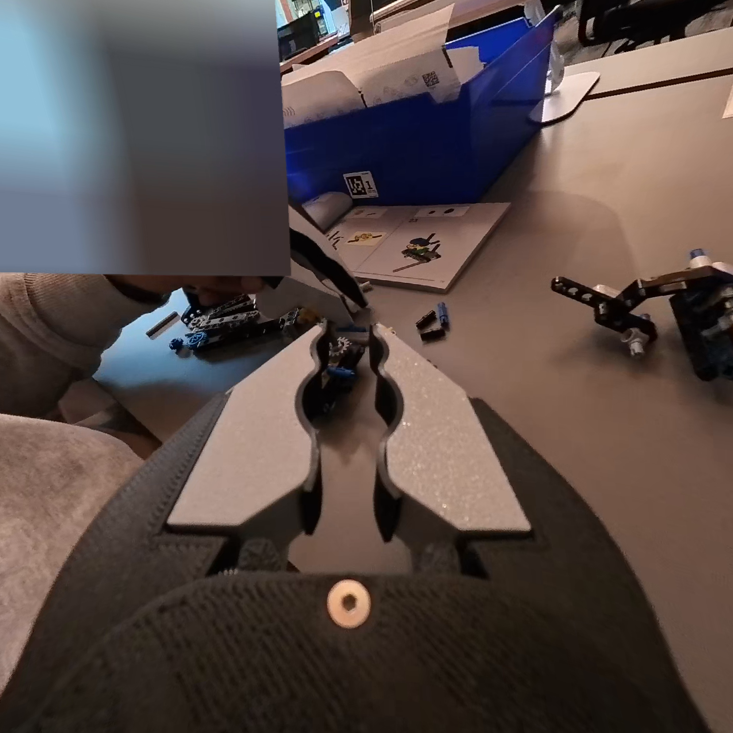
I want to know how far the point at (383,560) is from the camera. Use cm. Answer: 15.8 centimeters
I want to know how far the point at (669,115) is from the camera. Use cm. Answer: 34.6 centimeters
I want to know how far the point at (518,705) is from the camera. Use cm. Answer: 4.3 centimeters
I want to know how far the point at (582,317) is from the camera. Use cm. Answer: 21.5 centimeters
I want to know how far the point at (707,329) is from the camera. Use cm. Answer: 16.5 centimeters
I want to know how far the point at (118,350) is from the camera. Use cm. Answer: 37.4 centimeters
